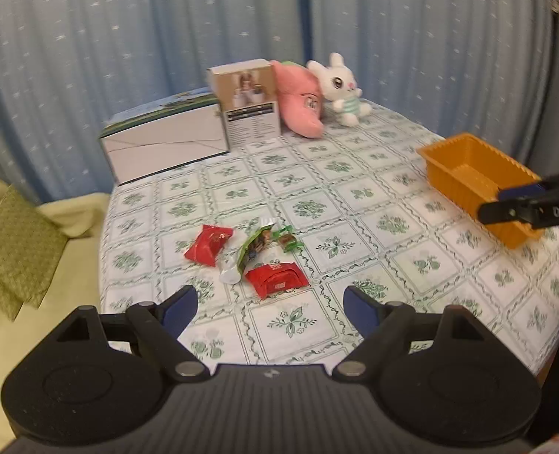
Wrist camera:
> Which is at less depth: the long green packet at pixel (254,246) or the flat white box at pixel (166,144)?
long green packet
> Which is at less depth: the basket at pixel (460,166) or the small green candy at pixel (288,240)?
small green candy
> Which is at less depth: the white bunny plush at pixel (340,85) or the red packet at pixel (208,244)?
red packet
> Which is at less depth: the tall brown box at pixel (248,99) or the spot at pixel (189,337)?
spot at pixel (189,337)
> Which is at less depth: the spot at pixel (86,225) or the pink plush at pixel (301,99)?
pink plush at pixel (301,99)
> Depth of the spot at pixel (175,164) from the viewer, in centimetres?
57.6
